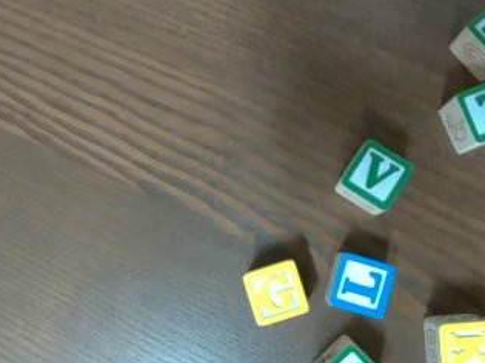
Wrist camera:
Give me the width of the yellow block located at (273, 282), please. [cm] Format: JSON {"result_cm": 3.0}
